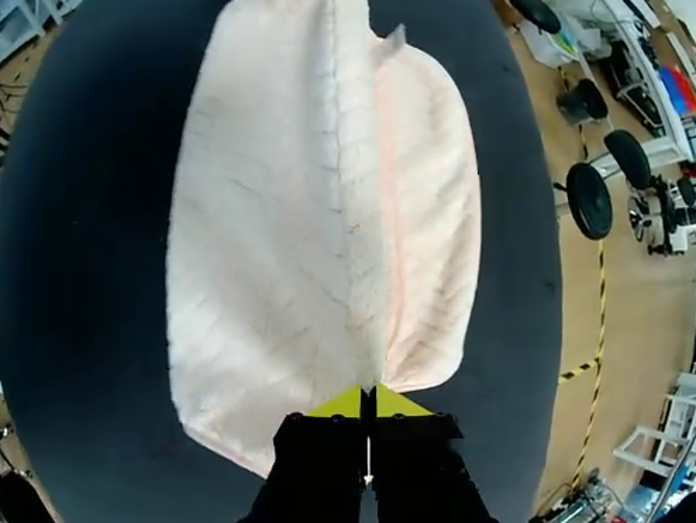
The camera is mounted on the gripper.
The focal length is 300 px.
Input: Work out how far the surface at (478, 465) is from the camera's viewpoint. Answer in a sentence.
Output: Relative to the camera, the surface at (478, 465) sits at a depth of 0.231 m.
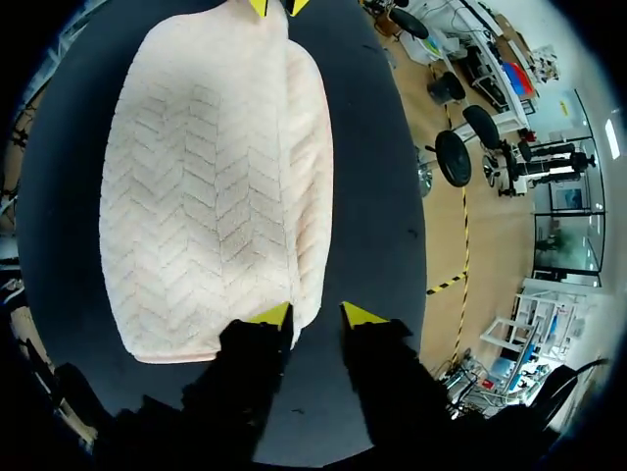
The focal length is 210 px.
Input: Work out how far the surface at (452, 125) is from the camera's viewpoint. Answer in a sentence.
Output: Relative to the camera, the surface at (452, 125) sits at a depth of 1.224 m.
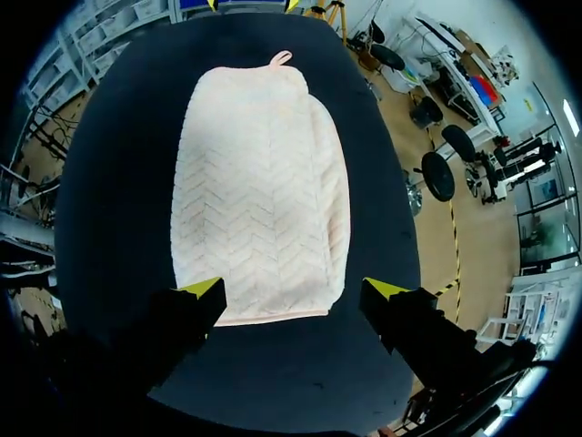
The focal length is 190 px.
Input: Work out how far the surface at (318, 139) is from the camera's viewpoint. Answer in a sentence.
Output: Relative to the camera, the surface at (318, 139) sits at a depth of 0.255 m.
